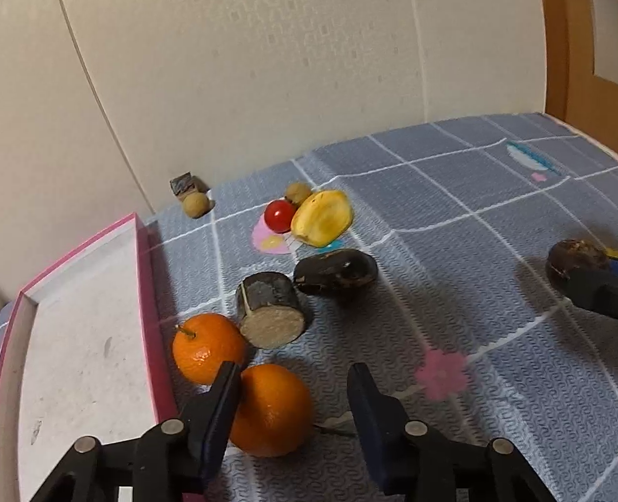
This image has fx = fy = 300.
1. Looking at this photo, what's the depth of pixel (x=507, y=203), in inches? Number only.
9.0
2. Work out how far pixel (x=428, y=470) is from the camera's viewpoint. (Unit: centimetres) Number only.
5.4
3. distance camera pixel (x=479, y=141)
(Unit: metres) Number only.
0.331
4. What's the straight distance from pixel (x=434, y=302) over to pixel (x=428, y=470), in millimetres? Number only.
126
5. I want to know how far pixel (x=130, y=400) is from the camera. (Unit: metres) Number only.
0.148
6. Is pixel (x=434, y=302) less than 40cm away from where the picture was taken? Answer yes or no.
yes
